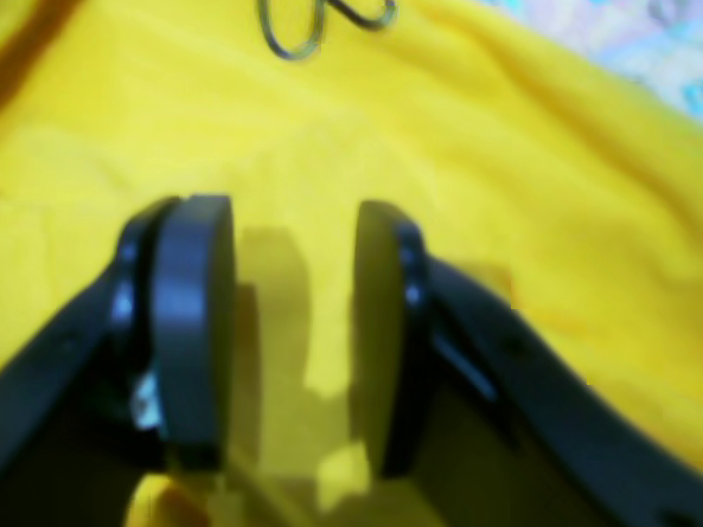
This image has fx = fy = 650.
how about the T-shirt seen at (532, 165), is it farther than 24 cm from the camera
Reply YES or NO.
NO.
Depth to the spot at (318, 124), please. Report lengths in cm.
Approx. 17.9 cm.
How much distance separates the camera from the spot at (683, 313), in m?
Approx. 0.181 m.
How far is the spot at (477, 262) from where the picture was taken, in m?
Approx. 0.182 m.
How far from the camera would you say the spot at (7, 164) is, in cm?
Approx. 16.6 cm.
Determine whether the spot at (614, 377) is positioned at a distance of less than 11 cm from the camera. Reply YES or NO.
NO.
